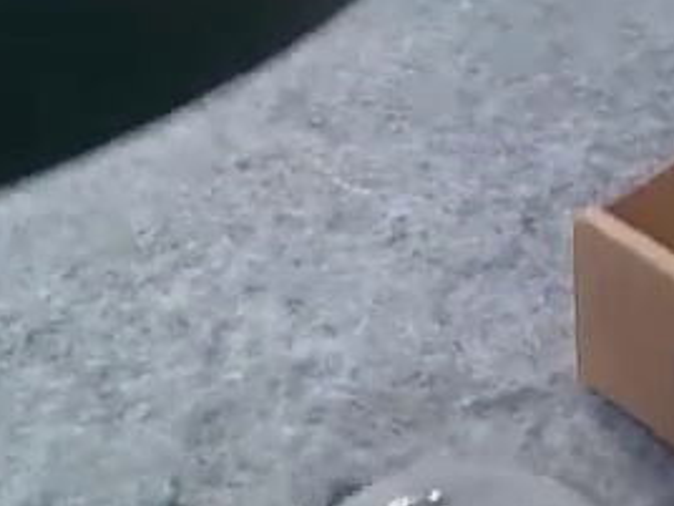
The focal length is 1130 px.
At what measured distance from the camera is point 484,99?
40.1 centimetres

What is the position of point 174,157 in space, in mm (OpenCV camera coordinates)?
(-53, -32, 396)

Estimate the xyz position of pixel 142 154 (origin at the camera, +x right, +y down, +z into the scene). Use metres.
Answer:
(-0.064, -0.033, 0.400)

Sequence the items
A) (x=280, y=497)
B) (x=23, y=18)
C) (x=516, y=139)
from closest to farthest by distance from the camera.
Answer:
1. (x=23, y=18)
2. (x=280, y=497)
3. (x=516, y=139)

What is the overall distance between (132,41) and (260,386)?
0.643 feet

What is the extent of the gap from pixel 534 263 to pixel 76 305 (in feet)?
0.431

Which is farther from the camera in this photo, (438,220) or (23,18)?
(438,220)

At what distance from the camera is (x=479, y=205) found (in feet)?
1.142

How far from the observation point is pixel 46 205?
0.383 meters

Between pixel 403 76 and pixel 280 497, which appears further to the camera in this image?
pixel 403 76

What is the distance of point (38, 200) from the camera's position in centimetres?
38.7

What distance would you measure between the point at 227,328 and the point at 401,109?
0.396 feet

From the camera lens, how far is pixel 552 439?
262mm

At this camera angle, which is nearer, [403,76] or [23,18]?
[23,18]

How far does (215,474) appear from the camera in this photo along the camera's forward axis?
27.7 cm

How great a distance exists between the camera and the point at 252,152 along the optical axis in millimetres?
392

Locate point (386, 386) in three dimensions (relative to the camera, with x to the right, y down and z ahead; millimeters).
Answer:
(12, 34, 288)

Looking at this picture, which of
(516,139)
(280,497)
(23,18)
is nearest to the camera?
(23,18)

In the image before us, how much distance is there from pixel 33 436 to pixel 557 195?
0.165 meters

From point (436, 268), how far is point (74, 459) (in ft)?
0.357

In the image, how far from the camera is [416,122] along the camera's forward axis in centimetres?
39.3

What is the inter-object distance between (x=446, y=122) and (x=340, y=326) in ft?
0.358

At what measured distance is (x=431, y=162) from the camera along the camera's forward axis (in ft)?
1.221
